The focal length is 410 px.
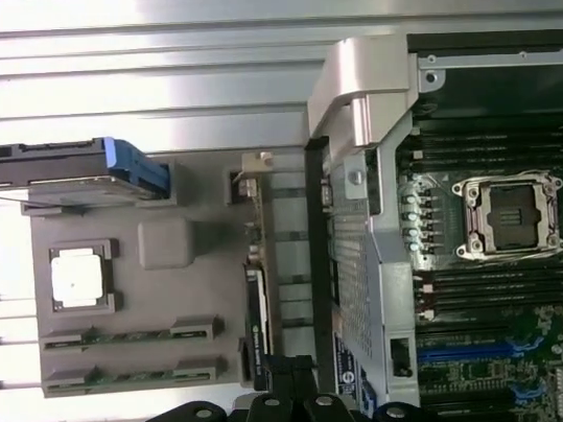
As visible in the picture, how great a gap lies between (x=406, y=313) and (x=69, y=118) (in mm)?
337

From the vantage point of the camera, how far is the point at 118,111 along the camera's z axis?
37.8cm

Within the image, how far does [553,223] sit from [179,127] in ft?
1.142

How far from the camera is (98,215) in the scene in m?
0.363

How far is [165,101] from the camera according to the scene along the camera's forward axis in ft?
1.249

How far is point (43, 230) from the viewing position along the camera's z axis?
0.361 meters

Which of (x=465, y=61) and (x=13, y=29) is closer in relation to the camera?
(x=465, y=61)

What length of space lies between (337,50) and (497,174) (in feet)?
0.744

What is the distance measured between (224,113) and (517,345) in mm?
336

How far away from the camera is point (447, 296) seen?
364 mm

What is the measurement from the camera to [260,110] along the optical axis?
1.264ft

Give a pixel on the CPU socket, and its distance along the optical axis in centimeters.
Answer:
(513, 213), 37.0 centimeters

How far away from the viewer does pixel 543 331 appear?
370mm

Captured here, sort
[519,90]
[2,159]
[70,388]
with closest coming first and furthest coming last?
[2,159], [519,90], [70,388]

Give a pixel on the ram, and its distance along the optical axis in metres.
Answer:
(131, 333), 0.355 metres

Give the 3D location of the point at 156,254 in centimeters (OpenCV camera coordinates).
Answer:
(-7.1, 2.4, 23.0)

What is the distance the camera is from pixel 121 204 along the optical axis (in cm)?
35.2

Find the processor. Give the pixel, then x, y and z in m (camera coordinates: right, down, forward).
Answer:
(76, 277), at (-0.176, 0.057, 0.347)

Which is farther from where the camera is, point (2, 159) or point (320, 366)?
point (320, 366)

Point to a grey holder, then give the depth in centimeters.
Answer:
(167, 292), 36.3 centimeters

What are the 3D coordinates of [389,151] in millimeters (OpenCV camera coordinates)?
(60, -33, 232)
